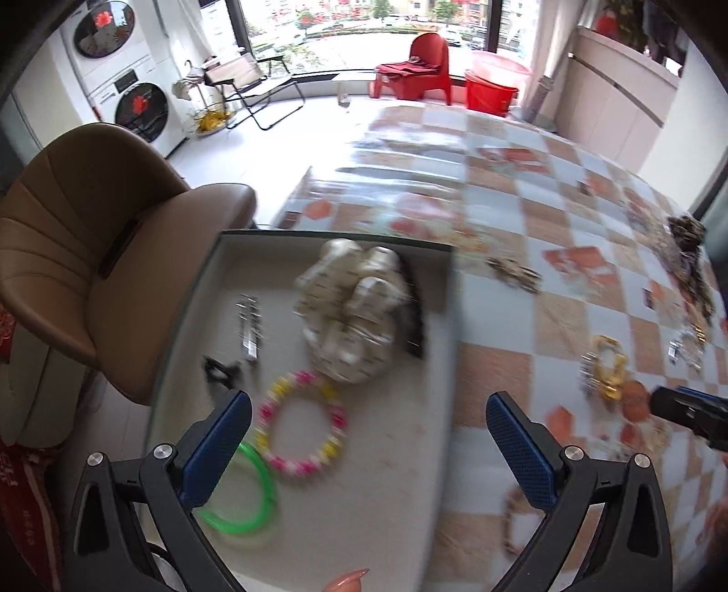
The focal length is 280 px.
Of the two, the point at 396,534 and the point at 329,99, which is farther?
the point at 329,99

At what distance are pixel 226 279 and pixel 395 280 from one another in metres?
0.159

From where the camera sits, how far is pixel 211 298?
22.5 centimetres

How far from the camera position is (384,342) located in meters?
0.186

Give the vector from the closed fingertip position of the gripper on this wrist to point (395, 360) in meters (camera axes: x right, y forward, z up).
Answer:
(0.021, 0.069, -0.001)

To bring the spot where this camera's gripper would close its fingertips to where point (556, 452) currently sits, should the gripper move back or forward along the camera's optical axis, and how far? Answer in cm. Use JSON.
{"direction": "back", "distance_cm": 6.7}

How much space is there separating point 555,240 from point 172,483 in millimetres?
344

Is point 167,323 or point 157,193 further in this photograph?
point 157,193

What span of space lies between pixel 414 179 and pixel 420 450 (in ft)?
0.893

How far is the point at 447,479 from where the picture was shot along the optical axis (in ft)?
0.534

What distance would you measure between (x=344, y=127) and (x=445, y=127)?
15.0 cm

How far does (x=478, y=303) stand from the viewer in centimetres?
22.0

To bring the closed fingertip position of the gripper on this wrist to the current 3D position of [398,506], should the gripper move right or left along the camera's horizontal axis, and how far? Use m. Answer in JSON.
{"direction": "right", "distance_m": 0.021}

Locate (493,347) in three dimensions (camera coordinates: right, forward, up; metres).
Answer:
(0.099, 0.203, -0.028)

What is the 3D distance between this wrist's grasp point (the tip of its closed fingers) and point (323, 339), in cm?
6.0

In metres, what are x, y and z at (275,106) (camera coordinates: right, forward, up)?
(-0.700, 1.626, 1.553)

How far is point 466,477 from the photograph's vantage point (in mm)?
162

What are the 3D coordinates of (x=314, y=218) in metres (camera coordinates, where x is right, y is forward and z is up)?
(-0.054, 0.272, 0.094)

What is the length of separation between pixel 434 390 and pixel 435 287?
84mm

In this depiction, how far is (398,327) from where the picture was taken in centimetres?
20.1

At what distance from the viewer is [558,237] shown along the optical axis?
9.74 inches

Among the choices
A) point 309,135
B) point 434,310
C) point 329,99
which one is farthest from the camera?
point 329,99

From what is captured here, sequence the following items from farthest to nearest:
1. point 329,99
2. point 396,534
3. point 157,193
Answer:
point 329,99 → point 157,193 → point 396,534

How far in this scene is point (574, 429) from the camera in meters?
0.165

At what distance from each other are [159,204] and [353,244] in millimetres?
636

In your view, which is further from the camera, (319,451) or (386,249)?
(386,249)

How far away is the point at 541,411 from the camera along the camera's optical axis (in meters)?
0.176
